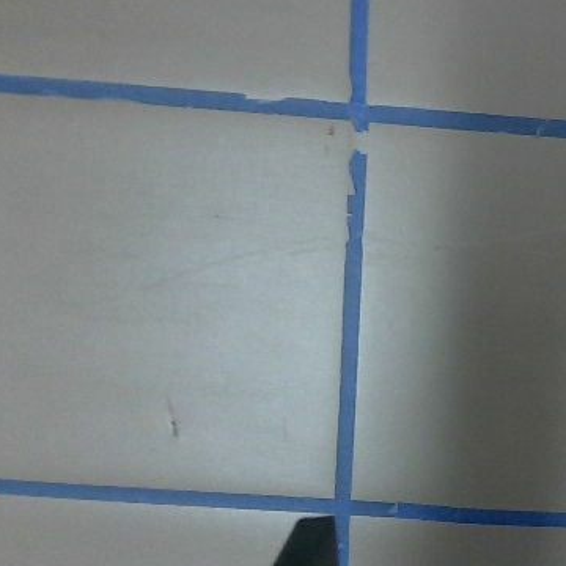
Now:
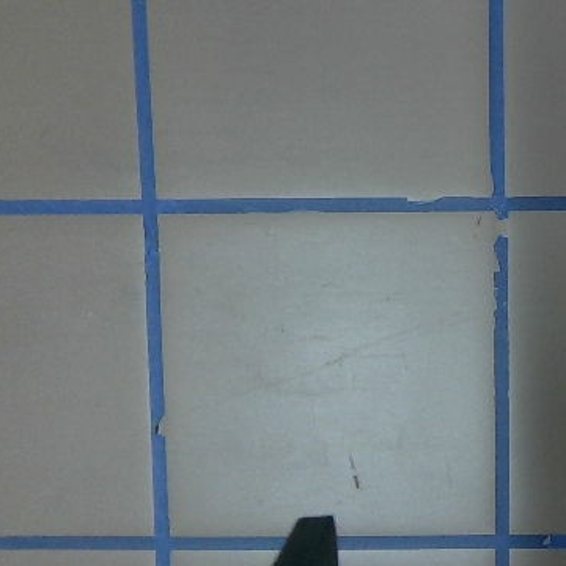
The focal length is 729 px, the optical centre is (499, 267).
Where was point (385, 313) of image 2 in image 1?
[215, 234]
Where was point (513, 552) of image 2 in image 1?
[354, 520]
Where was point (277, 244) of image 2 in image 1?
[84, 139]
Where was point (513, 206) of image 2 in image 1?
[375, 117]
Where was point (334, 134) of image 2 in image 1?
[158, 7]
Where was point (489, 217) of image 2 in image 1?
[345, 128]
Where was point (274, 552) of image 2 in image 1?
[73, 502]
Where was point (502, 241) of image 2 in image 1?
[359, 158]
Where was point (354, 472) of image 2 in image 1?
[172, 417]
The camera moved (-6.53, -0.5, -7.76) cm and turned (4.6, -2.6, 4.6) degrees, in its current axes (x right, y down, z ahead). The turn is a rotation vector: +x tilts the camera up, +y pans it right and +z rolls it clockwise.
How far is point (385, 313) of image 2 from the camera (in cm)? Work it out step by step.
In image 1: (215, 234)
Lens distortion: small
Without the rotation = (215, 234) rotated by (-4.6, 2.6, -4.6) degrees = (253, 314)
Parallax in x = 253 − 385 = -132 px
Pixels from centre = 253 − 499 = -246 px
Depth = (focal length × move right − pixels from centre × move ahead) / parallax = (729 × (-6.53) − (-246) × (-7.76)) / (-132) = (-4760.37 − 1908.96) / (-132) = -6669.33 / (-132) = 50.5 cm
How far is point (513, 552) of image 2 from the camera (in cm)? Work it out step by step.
In image 1: (354, 520)
Lens distortion: small
Without the rotation = (354, 520) rotated by (-4.6, 2.6, -4.6) degrees = (408, 595)
Parallax in x = 408 − 513 = -105 px
Pixels from centre = 408 − 499 = -91 px
Depth = (focal length × move right − pixels from centre × move ahead) / parallax = (729 × (-6.53) − (-91) × (-7.76)) / (-105) = (-4760.37 − 706.16) / (-105) = -5466.53 / (-105) = 52.1 cm
